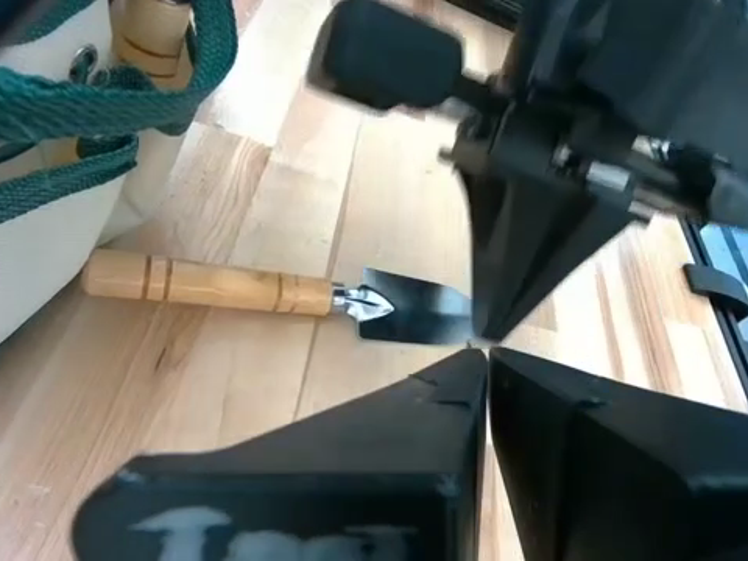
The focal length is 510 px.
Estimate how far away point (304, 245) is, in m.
0.251
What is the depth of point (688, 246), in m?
0.403
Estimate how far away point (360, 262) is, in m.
0.258
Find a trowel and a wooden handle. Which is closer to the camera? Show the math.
Trowel: at (404, 310), depth ≈ 25.2 cm
Wooden handle: at (123, 275), depth ≈ 19.6 cm
Depths: 19.6 < 25.2
Closer: wooden handle
